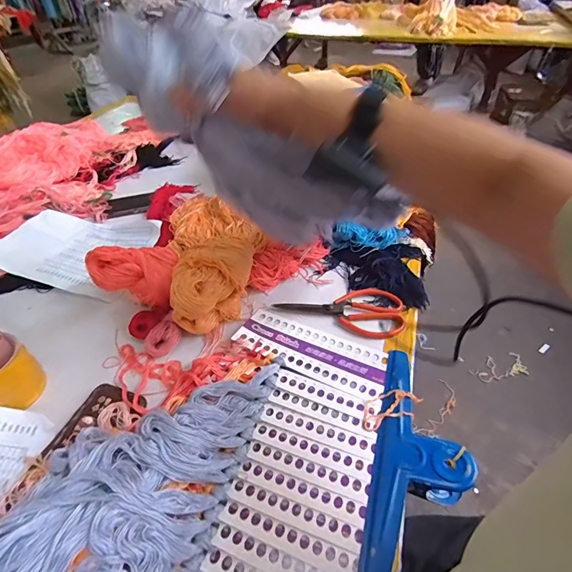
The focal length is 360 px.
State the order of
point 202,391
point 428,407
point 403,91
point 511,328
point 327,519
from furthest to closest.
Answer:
point 511,328, point 428,407, point 403,91, point 202,391, point 327,519

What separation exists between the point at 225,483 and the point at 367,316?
0.310 m

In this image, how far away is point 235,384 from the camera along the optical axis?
0.461 meters

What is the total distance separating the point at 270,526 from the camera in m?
0.375

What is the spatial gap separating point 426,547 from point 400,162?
1.549 feet

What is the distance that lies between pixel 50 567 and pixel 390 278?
21.71 inches

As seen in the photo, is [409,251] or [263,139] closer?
[263,139]

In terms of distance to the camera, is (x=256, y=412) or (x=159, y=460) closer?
(x=159, y=460)

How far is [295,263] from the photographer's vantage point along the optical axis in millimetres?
662

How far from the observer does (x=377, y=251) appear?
67.4cm

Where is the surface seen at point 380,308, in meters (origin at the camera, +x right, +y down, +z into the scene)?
(0.151, 0.036, 0.580)

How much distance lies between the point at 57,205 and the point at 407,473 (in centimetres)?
85.5

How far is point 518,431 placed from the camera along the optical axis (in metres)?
1.098

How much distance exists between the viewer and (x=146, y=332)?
1.817 feet

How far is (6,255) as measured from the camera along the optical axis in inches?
26.51

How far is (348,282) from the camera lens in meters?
0.643

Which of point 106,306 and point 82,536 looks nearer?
point 82,536

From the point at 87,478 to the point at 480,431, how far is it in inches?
43.80

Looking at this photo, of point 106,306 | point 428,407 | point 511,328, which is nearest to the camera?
point 106,306

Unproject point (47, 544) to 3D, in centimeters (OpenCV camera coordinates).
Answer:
(-21.6, 23.4, 33.0)

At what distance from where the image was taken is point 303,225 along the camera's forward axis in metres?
0.488

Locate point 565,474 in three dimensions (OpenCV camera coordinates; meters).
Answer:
(0.198, 0.134, 0.259)

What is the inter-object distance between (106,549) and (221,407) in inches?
6.62
